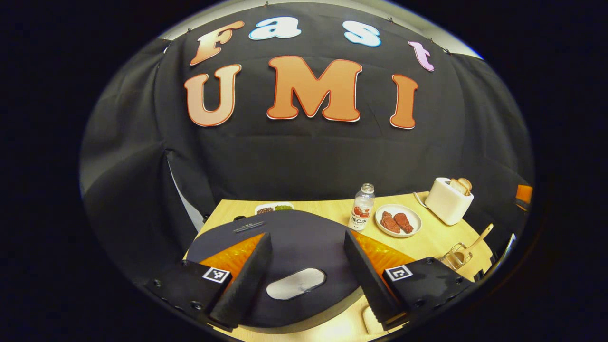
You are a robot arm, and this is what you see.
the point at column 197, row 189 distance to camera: 72.4 centimetres
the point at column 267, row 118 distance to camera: 51.8 centimetres
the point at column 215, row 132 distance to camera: 54.5 centimetres
